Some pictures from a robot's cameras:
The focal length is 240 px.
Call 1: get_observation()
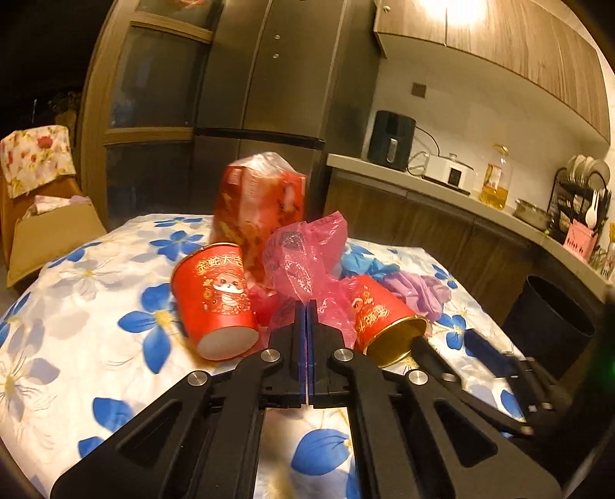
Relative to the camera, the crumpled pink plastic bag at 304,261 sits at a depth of six inches.
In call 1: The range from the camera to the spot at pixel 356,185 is thirty-six inches.
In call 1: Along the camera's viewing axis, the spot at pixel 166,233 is fourteen inches out.
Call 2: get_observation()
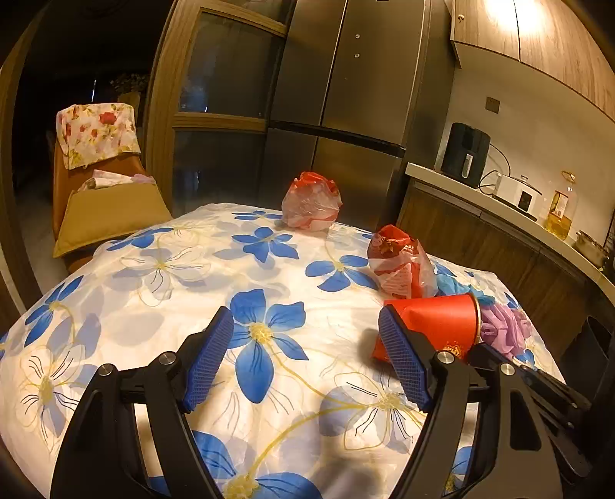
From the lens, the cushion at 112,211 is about twenty-one inches away.
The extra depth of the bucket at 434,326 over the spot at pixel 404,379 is three inches.
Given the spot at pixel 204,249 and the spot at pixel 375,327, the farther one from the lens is the spot at pixel 204,249.
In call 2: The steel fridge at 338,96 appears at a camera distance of thirty-one inches.
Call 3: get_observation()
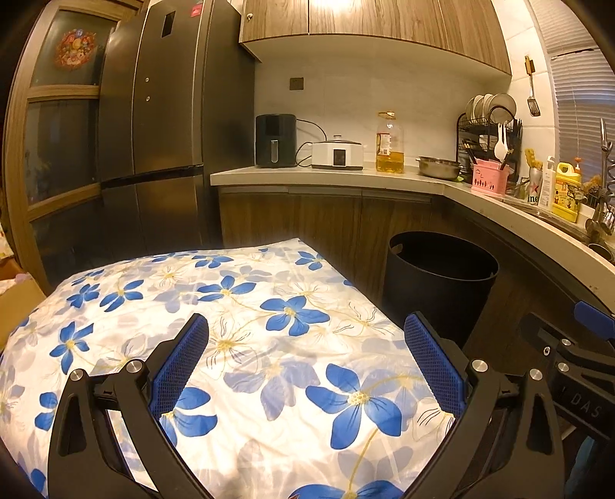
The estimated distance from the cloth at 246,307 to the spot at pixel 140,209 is thirty-seven inches.
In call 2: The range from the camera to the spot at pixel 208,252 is eleven inches.
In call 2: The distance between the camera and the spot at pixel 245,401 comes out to five inches.
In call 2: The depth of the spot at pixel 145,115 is twenty-seven inches.
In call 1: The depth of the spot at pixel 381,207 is thirty-five inches.
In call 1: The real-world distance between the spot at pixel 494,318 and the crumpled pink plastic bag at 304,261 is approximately forty-four inches.
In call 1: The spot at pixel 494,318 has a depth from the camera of thirty-one inches.
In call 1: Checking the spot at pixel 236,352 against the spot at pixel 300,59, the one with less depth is the spot at pixel 236,352.
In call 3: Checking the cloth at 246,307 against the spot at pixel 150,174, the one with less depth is the cloth at 246,307.
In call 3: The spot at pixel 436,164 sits forty-two inches from the camera.
